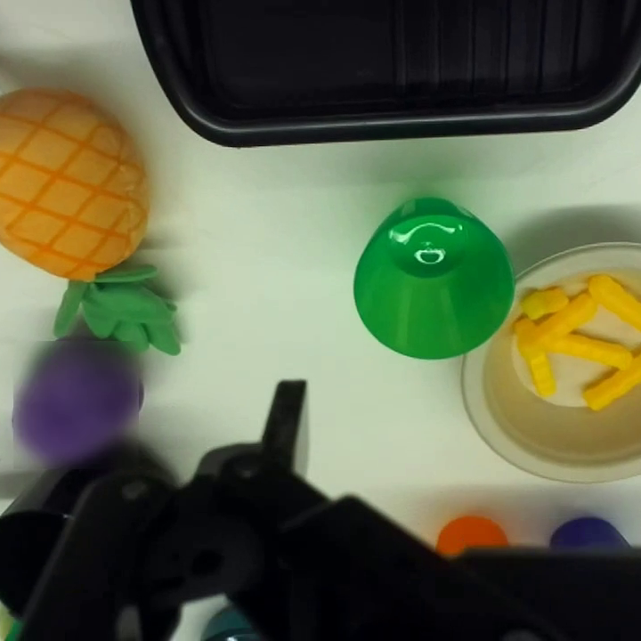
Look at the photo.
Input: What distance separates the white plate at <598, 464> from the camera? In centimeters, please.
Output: 41.8 cm
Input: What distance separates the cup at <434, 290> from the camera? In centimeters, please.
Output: 33.4 cm
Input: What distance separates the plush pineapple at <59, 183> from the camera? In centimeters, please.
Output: 31.7 cm
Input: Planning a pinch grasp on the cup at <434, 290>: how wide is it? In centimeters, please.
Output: 7.8 cm
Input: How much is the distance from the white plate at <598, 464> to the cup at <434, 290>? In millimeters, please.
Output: 179 mm
